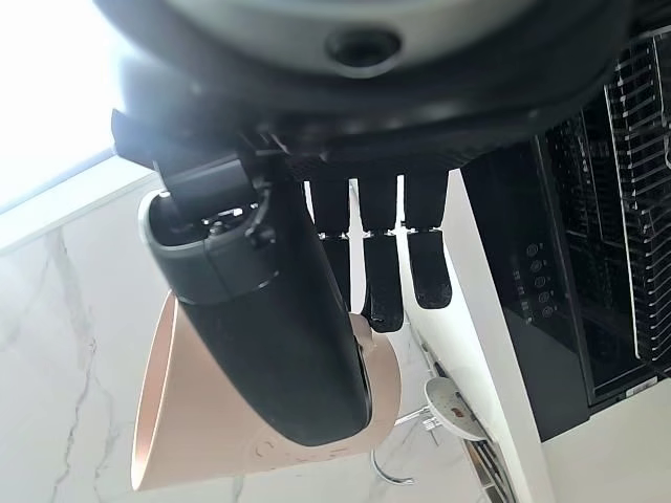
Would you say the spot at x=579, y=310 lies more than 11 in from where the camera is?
Yes
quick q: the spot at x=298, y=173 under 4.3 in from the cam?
Yes
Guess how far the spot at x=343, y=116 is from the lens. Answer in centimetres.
4.7 cm
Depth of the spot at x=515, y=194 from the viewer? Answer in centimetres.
35.4 cm
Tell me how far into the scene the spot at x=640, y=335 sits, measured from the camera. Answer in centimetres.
45.8 cm
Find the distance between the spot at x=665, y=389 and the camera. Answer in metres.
0.498 m
